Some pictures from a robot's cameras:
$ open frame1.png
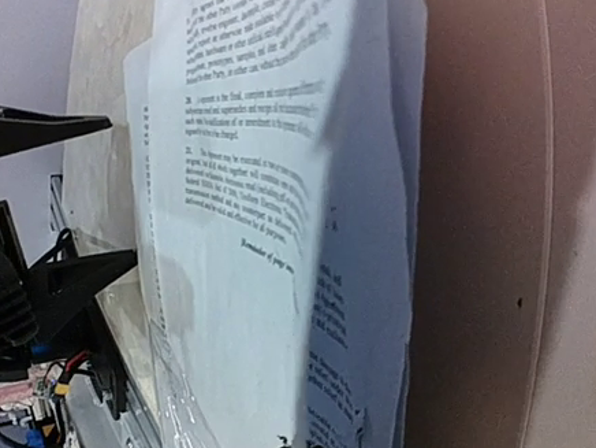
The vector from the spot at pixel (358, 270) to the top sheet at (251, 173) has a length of 6cm.
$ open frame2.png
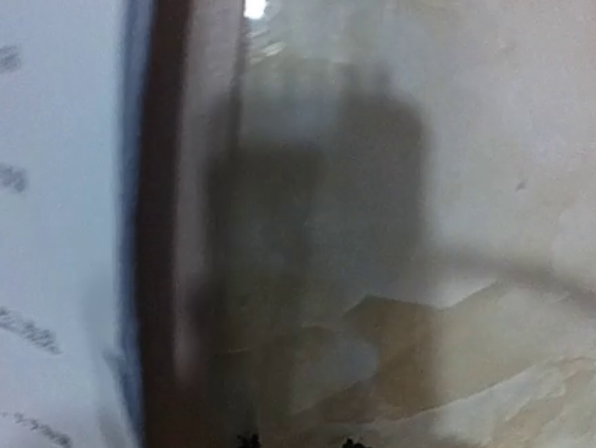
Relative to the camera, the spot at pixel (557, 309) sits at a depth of 9cm.
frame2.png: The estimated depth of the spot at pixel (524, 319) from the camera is 9cm.
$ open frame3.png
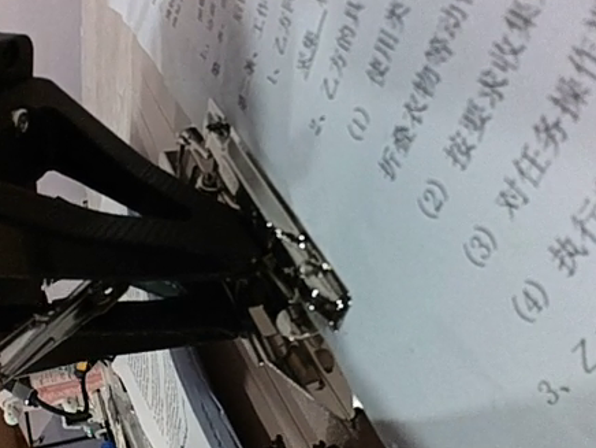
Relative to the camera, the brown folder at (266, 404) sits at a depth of 13cm.
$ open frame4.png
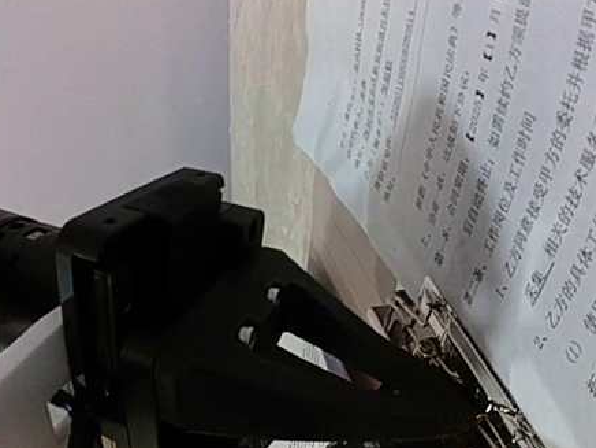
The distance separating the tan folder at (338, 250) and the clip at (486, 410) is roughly 12cm.
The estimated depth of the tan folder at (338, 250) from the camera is 22cm.
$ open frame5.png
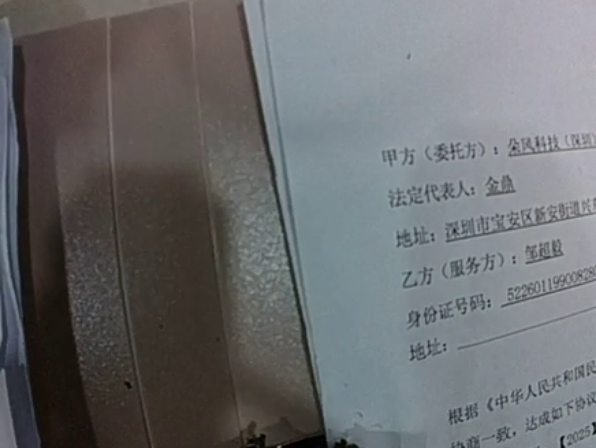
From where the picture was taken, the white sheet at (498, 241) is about 11cm away.
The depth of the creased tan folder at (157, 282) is 10cm.
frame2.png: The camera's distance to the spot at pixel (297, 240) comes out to 8cm.
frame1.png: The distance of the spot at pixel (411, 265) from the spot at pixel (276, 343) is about 6cm.
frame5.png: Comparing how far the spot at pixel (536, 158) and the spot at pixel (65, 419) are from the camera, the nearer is the spot at pixel (65, 419).
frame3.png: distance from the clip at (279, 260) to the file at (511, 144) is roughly 6cm
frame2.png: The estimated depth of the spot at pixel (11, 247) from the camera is 8cm.
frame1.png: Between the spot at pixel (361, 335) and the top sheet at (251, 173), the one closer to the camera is the spot at pixel (361, 335).
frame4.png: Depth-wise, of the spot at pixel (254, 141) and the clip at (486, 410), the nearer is the clip at (486, 410).
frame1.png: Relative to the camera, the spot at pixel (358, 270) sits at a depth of 11cm.
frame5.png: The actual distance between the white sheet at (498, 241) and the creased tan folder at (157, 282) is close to 8cm.
